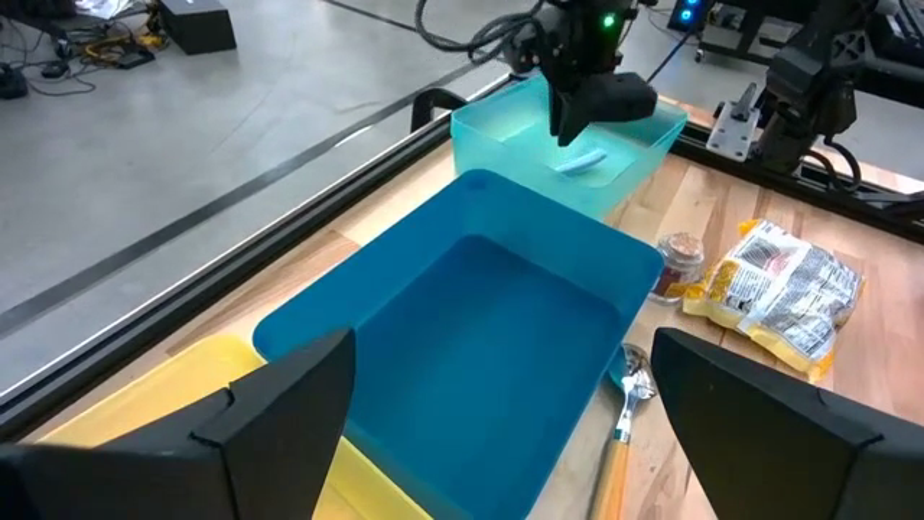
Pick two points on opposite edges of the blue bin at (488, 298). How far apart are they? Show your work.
Real size ≈ 20.4 cm
Edges: (335, 268), (585, 405)
Size in the image = √((585 − 335)² + (405 − 268)²) = 285 px
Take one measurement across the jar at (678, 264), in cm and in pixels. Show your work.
Real size ≈ 6.7 cm
Edges: (674, 304), (682, 232)
Size in the image = √((682 − 674)² + (304 − 232)²) = 72 px
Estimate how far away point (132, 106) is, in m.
2.328
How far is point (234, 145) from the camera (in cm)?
216.5
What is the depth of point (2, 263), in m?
1.538
